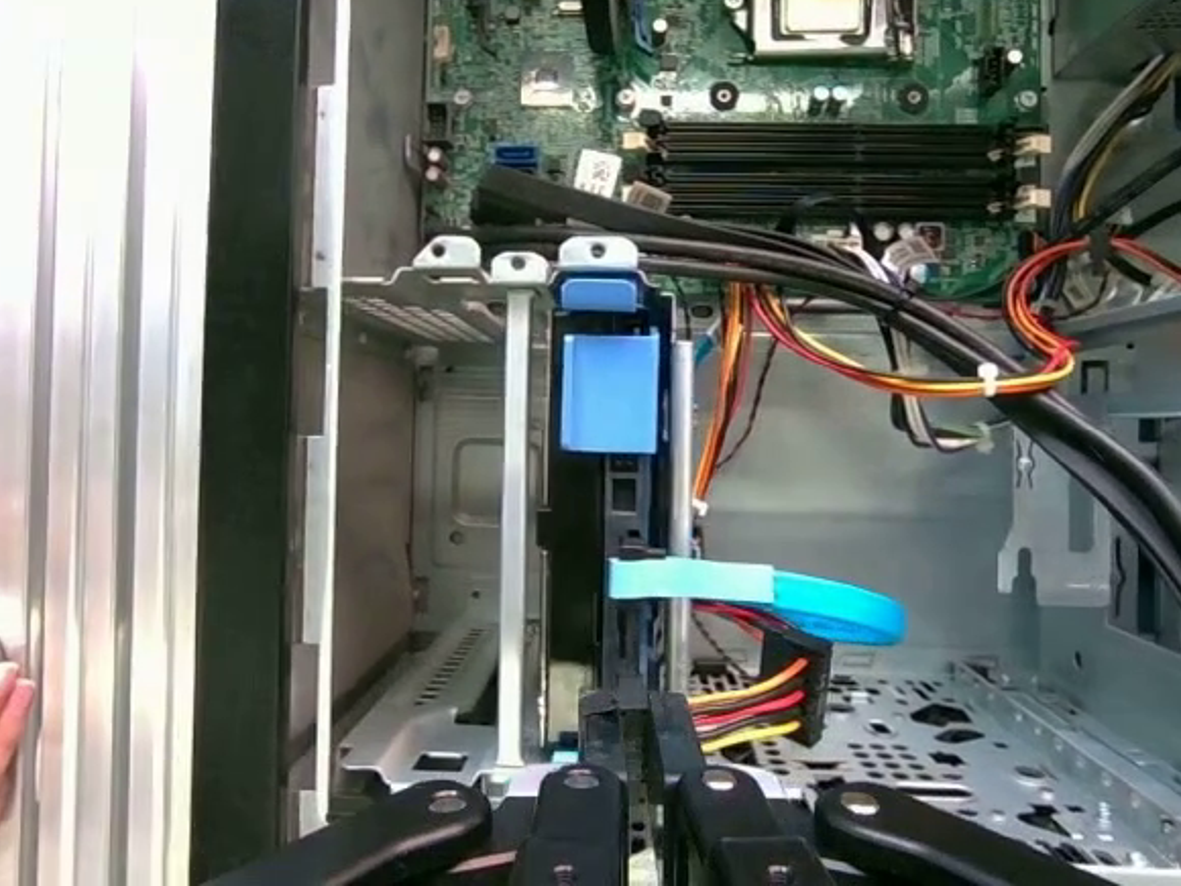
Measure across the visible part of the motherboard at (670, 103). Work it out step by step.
Physical span ≈ 24.6 cm
Edges: (428, 103), (1043, 103)
Span in the image = 1043 - 428 = 615 px
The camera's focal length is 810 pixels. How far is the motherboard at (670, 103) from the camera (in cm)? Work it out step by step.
Distance = focal length × physical span / span in the image = 810 × 24.6 / 615 = 32.4 cm
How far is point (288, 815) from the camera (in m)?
0.17
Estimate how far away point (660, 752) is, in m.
0.13
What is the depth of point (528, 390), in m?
0.19
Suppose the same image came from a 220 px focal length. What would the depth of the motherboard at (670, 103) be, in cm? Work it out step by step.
Distance = focal length × physical span / span in the image = 220 × 24.6 / 615 = 8.8 cm
